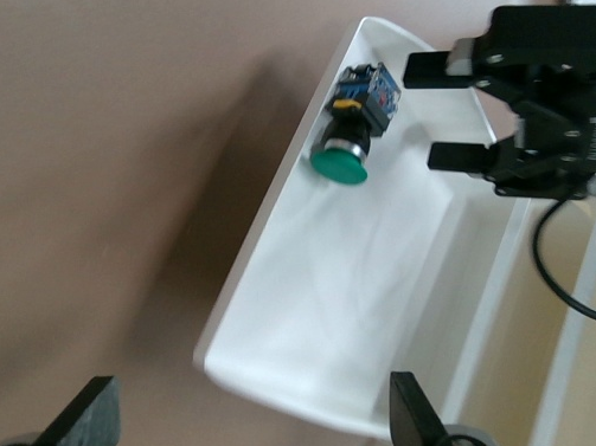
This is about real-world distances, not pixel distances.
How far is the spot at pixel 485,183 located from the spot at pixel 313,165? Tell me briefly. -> About 214 mm apart.
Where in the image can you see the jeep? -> I can't tell, because I don't see any jeep.
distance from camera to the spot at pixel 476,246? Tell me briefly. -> Roughly 428 mm.
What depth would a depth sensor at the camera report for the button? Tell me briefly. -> Close to 290 mm.
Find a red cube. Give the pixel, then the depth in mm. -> I don't see any red cube in this image.
